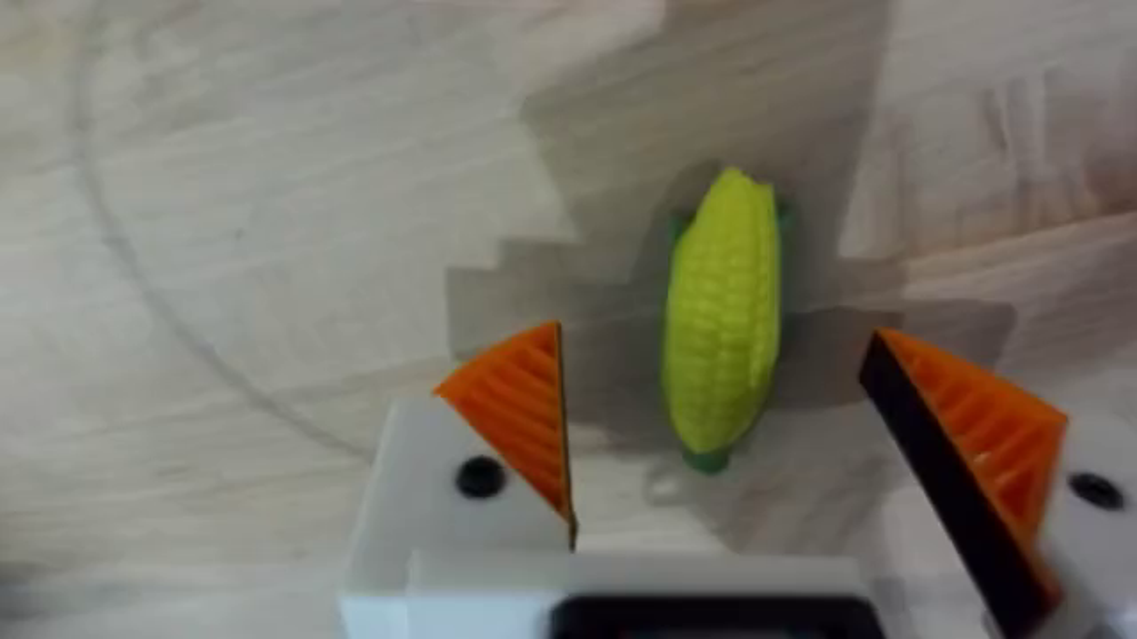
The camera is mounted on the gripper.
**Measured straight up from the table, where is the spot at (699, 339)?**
1 inch.

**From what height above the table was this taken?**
8 inches.

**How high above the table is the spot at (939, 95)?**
0 inches.

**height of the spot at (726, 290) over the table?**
1 inch.

